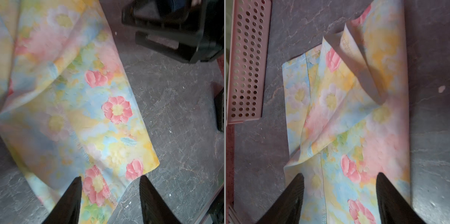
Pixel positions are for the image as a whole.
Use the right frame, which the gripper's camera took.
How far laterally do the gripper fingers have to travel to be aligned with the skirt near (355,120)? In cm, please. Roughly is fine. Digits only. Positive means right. 2
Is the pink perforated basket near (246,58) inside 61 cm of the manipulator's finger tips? Yes.
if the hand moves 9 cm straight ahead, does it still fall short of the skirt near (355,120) No.
